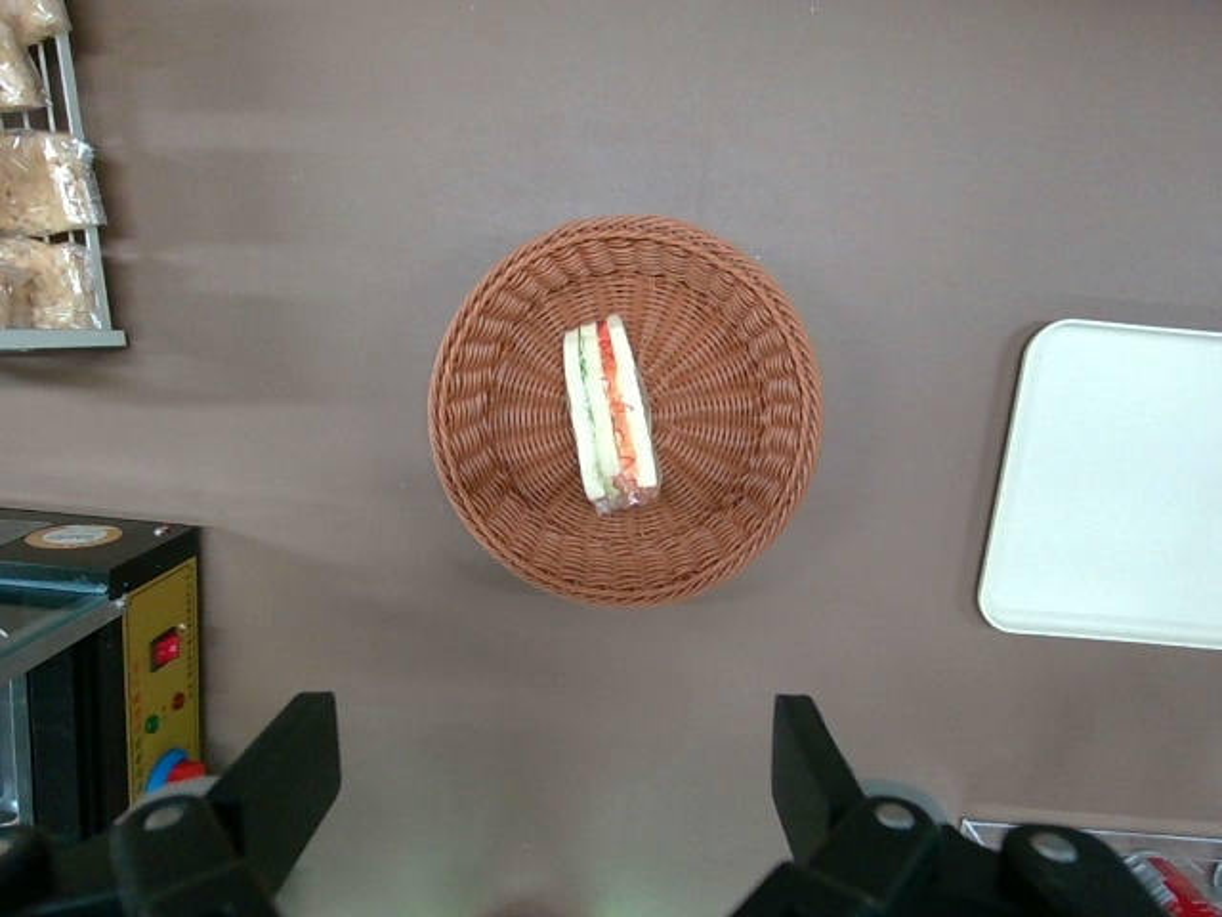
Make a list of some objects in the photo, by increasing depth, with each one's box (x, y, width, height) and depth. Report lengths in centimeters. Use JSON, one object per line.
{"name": "plastic wrapped bread", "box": [563, 315, 98, 199], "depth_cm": 49.1}
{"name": "black and yellow machine", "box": [0, 508, 204, 334], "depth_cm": 50.3}
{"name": "plastic wrapped bread", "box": [0, 130, 105, 105], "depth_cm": 53.8}
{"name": "gray wire rack", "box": [0, 32, 126, 320], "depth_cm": 54.7}
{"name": "plastic wrapped bread", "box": [0, 239, 101, 92], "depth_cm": 55.4}
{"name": "brown wicker basket", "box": [430, 216, 393, 390], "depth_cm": 58.7}
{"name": "white tray", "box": [978, 319, 244, 329], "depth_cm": 62.2}

